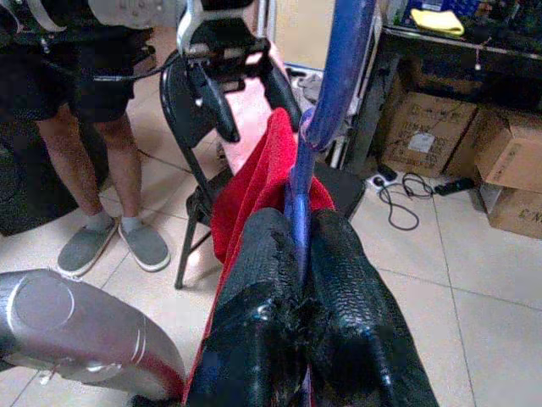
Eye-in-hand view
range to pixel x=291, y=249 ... 0.072 m
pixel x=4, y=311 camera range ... 0.305 m
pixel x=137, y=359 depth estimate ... 0.427 m
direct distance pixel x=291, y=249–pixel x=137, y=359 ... 0.438 m
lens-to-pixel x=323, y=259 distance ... 0.070 m
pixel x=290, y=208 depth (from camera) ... 0.093 m
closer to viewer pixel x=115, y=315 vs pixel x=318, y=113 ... Pixel x=318, y=113
